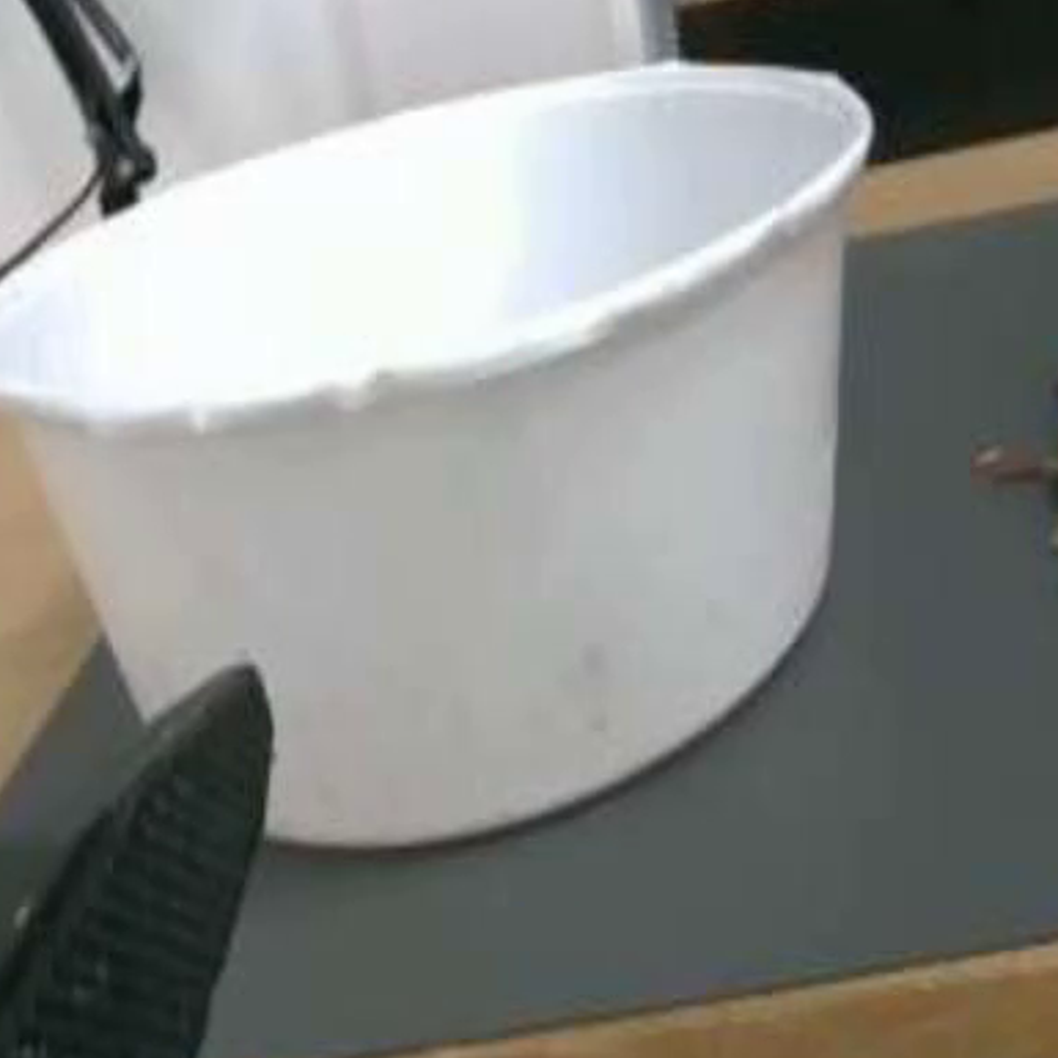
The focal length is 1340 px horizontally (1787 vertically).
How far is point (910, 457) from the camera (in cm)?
43.8
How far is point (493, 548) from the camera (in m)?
0.261
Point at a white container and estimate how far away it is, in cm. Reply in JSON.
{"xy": [427, 413], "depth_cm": 24.5}
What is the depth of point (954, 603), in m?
0.363
